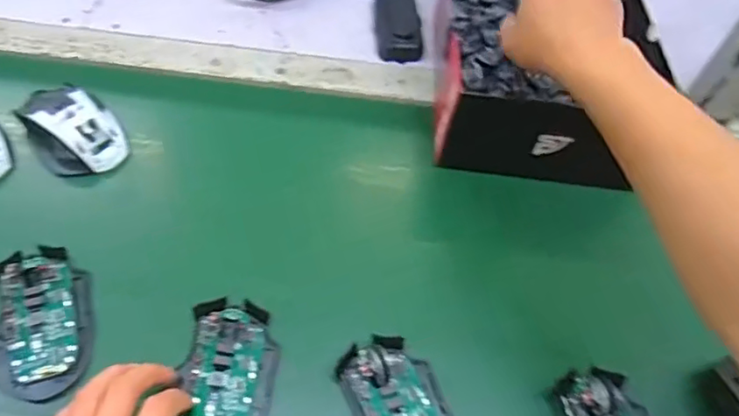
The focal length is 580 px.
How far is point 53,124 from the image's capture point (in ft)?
1.55

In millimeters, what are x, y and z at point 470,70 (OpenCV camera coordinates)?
(96, -136, 583)

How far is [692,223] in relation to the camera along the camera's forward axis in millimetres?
348

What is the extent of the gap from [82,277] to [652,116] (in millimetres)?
408

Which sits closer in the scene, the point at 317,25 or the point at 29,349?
the point at 29,349

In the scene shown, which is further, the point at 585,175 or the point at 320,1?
the point at 320,1

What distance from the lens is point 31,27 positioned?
59.7cm

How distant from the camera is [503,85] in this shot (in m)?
0.59

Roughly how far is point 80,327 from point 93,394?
0.09 meters

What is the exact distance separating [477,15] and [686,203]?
346 millimetres

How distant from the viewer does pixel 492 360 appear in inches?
23.40

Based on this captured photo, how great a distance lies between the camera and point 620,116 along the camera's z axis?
379mm

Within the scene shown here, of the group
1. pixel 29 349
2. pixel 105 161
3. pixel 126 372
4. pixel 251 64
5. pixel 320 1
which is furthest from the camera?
pixel 320 1

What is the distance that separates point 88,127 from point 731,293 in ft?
1.59

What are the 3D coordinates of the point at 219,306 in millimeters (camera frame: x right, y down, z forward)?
(-115, 75, 428)

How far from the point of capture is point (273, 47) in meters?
0.62

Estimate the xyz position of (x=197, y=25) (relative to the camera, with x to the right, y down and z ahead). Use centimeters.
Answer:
(-19.4, -20.4, 62.7)

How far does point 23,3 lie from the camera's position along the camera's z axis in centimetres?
62.0

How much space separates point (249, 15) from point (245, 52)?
0.07 metres

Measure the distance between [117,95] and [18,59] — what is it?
0.12 meters

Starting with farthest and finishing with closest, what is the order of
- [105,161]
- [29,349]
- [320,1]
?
[320,1], [105,161], [29,349]

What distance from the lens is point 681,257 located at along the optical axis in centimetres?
35.7

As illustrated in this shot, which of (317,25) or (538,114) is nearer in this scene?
(538,114)
